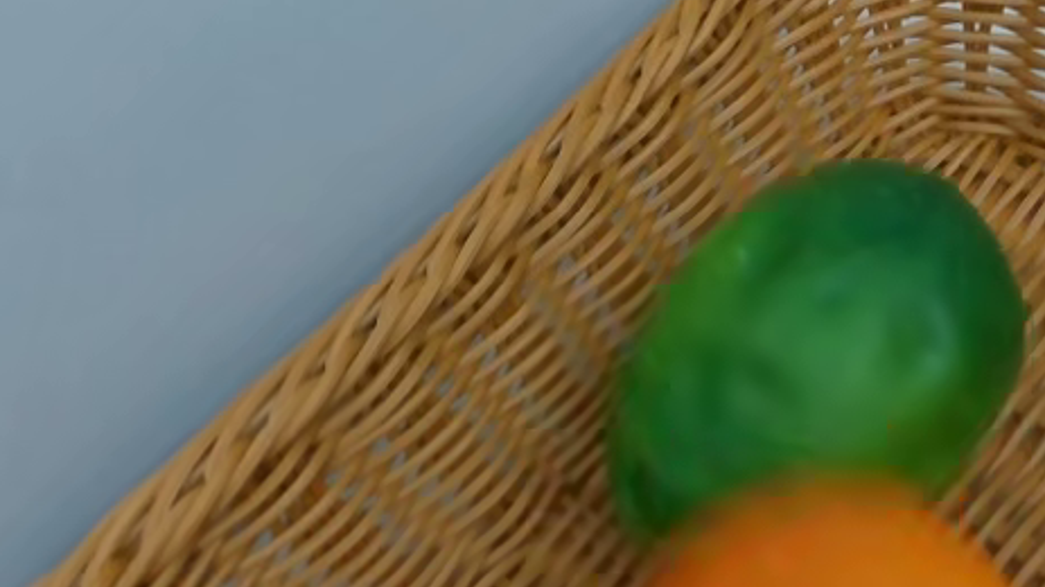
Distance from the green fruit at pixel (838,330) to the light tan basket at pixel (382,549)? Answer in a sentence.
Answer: The estimated distance from the green fruit at pixel (838,330) to the light tan basket at pixel (382,549) is 0.096 m.
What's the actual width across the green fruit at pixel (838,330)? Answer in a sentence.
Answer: The width across the green fruit at pixel (838,330) works out to 0.070 m.
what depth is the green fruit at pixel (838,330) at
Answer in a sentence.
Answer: The camera sees the green fruit at pixel (838,330) at a depth of 0.220 m.
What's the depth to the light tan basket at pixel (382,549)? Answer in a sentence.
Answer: From the lens, the light tan basket at pixel (382,549) is about 0.254 m away.
